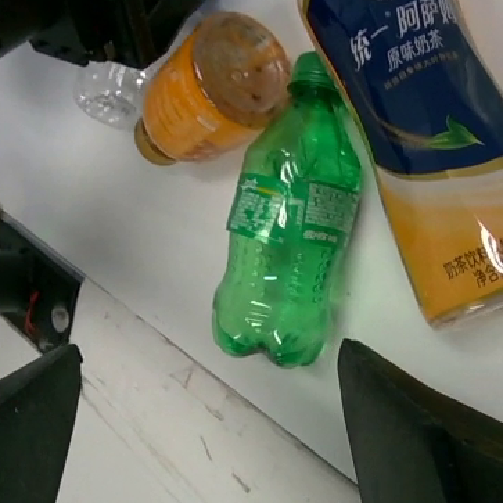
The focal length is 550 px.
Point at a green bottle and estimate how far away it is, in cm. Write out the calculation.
Pixel: (295, 205)
Edges: (235, 196), (353, 221)
Size in the image = √((353 - 235)² + (221 - 196)²) = 121 px
Actual size ≈ 5.9 cm
Depth = focal length · actual size / size in the image = 550 · 5.9 / 121 = 26.8 cm
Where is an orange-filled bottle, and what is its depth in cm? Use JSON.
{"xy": [218, 92], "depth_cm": 27.7}
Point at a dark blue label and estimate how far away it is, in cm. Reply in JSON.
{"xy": [434, 112], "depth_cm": 20.1}
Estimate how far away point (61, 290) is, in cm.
51.9
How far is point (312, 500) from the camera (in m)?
0.317
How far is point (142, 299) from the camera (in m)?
0.436
